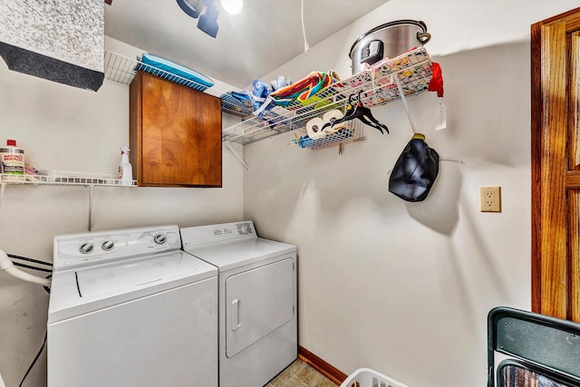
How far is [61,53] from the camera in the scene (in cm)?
101

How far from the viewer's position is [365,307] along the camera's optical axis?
1.56m

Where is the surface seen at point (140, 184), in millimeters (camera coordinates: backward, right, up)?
(-1560, -1027, 62)

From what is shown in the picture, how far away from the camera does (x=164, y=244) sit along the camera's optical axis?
66.6 inches

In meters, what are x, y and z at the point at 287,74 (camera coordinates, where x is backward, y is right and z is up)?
(-2.10, -0.02, 1.10)

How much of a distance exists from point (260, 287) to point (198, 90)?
1.60 meters

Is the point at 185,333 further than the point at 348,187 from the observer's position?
No

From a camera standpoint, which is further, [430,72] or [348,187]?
[348,187]

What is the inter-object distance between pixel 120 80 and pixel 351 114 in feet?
5.72

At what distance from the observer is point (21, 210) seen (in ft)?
4.60

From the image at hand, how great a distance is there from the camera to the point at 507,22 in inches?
41.3

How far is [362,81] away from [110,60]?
163 centimetres

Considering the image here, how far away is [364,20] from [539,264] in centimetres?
172

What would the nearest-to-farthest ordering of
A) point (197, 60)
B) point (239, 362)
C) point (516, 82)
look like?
point (516, 82) → point (239, 362) → point (197, 60)

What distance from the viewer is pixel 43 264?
57.3 inches

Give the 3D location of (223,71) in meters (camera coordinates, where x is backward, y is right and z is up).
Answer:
(-2.18, -0.64, 1.18)

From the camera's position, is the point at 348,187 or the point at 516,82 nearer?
the point at 516,82

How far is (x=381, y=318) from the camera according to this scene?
1.48 meters

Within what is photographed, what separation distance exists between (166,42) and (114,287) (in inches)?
70.0

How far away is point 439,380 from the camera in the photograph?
1254mm

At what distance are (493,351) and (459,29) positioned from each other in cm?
153

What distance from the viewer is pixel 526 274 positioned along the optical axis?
3.30 feet

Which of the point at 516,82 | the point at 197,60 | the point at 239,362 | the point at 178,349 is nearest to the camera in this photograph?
the point at 516,82
